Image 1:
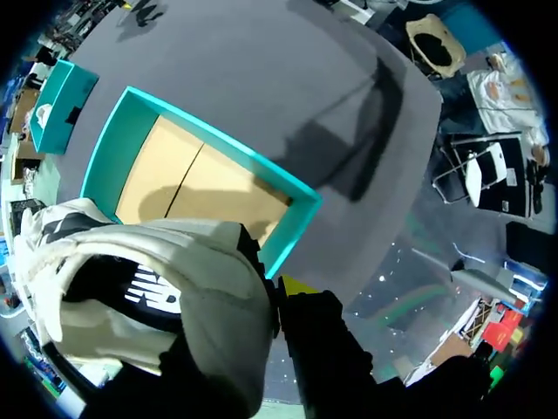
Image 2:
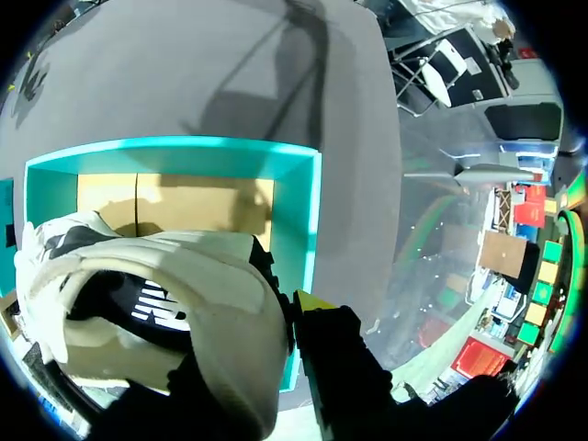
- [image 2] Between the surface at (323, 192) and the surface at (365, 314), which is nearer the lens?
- Pretty sure it's the surface at (323, 192).
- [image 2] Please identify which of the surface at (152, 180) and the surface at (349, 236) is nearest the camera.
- The surface at (152, 180).
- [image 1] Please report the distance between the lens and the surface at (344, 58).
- It's about 13 in away.
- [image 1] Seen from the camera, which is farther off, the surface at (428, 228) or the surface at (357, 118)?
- That would be the surface at (428, 228).
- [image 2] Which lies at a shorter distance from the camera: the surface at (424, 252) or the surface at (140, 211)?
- The surface at (140, 211) is the nearer one.
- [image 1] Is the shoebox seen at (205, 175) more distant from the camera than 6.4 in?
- Yes
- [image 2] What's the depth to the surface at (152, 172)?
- 9 in or so.
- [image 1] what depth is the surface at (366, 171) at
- I'd estimate 15 in.
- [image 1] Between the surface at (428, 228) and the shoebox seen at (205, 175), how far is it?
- I'd say 72 in.
